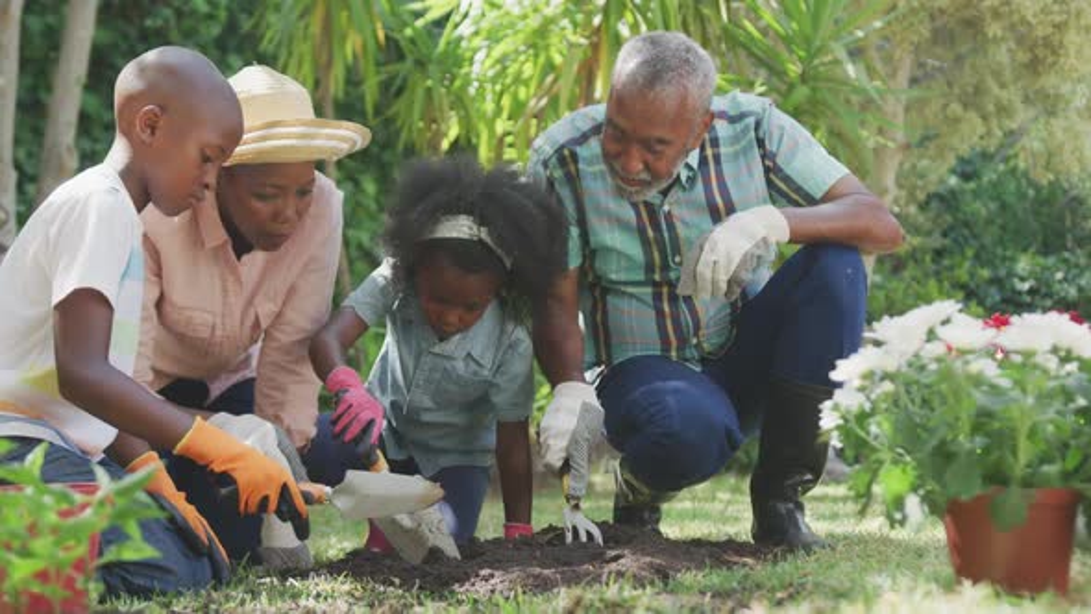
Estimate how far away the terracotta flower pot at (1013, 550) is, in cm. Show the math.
Edges: (946, 537), (1074, 538)
Actual size ≈ 18.6 cm
Size in pixels = √((1074 - 946)² + (538 - 537)²) = 128 px
Focal length ≈ 1500 px
Depth = focal length × actual size / size in pixels = 1500 × 18.6 / 128 = 218.0 cm
